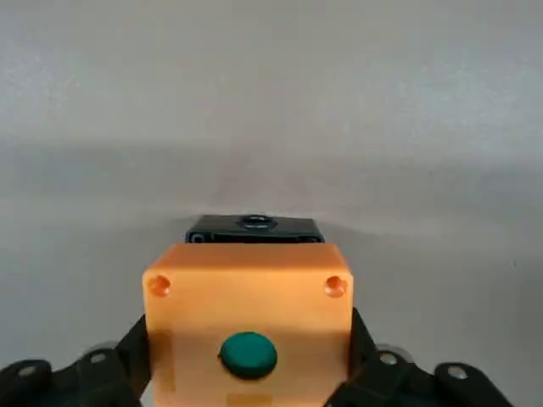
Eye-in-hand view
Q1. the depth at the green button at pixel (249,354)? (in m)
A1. 0.120

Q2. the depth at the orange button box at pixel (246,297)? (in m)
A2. 0.116

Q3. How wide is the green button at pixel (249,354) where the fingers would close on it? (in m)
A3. 0.021

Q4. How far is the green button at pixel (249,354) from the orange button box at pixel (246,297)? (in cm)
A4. 2.3

